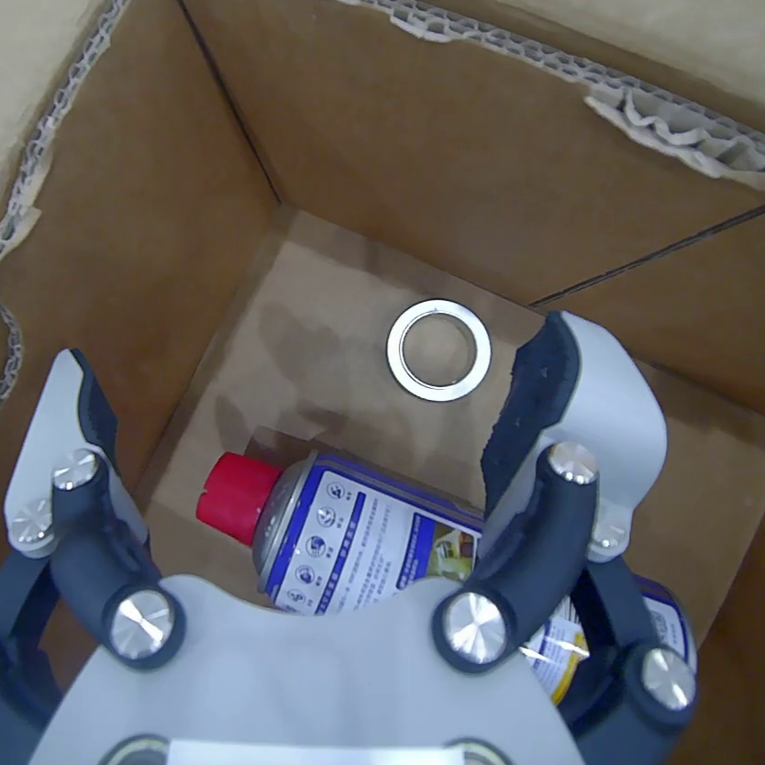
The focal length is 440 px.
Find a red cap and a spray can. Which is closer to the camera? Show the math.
Red cap: at (237, 484), depth ≈ 18.2 cm
Spray can: at (342, 531), depth ≈ 15.9 cm
Depths: 15.9 < 18.2
Closer to the camera: spray can
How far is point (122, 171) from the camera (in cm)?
11.6
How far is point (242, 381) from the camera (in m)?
0.234
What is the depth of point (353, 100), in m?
0.119
